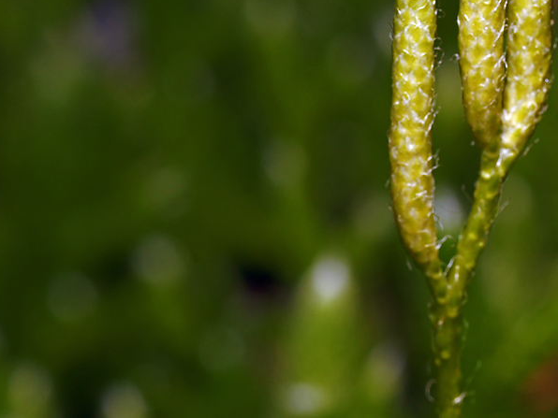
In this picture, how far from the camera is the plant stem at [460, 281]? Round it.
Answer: 13 centimetres.
